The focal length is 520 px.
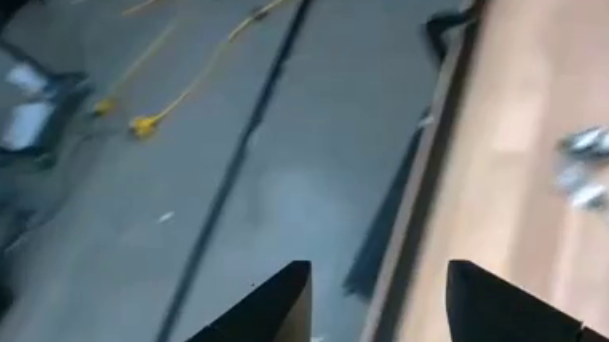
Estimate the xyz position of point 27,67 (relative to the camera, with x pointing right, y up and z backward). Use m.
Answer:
(-1.547, 0.576, -3.014)

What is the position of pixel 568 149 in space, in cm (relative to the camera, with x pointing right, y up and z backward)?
(28.9, 2.4, -54.8)

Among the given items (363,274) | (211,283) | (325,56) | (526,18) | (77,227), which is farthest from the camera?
(77,227)

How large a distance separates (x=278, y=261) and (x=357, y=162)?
44.0 centimetres

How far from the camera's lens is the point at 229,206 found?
2.043 metres

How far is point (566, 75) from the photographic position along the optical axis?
0.599 meters

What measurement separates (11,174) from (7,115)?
368mm

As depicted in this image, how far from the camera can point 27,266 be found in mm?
2559

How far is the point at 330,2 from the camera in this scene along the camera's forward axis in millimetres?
2415

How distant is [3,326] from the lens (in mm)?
2402

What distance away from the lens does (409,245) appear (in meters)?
0.585

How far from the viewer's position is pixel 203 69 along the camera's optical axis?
2652 mm

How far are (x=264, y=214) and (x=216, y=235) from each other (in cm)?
22.1

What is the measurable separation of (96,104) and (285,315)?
3204 mm

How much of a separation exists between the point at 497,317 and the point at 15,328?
2.719m

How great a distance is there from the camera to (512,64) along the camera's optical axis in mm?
650

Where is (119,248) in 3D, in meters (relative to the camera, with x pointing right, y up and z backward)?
(-0.797, -0.337, -2.267)

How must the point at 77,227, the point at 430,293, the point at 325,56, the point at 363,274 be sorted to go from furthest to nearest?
1. the point at 77,227
2. the point at 325,56
3. the point at 363,274
4. the point at 430,293

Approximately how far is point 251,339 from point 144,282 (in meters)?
2.141

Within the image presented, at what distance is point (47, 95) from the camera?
118.69 inches

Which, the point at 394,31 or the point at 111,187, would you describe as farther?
the point at 111,187

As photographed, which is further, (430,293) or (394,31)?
(394,31)
